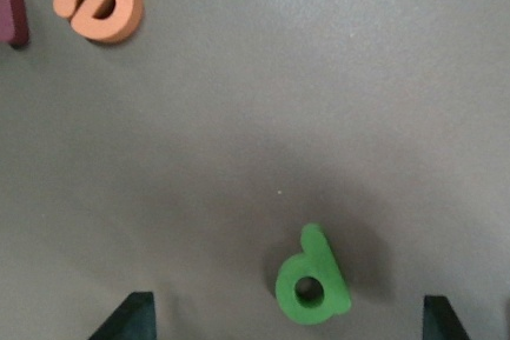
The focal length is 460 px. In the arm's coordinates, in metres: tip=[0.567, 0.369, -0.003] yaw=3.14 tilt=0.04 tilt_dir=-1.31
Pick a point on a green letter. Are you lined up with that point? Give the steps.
Green letter: pixel (310, 280)
Spot straight below the gripper: (293, 306)
Offset right in the picture: about 0.006 m
Offset up in the picture: about 0.008 m
Picture right, in the arm's axes = (cos(yaw), sin(yaw)) = (cos(3.14), sin(3.14)) = (-1.000, 0.002)
Picture up, in the arm's axes = (-sin(yaw), cos(yaw)) = (-0.002, -1.000)
Move = offset right * picture right + offset up * picture up = 0.006 * (-1.000, 0.002) + 0.008 * (-0.002, -1.000) = (-0.006, -0.008) m
New position = tip + move = (0.567, 0.369) + (-0.006, -0.008) = (0.561, 0.361) m
Distance to move = sqrt((-0.006)^2 + (-0.008)^2) = 0.010 m
Lined up (within 0.02 m)? 0.010 < 0.02, so yes
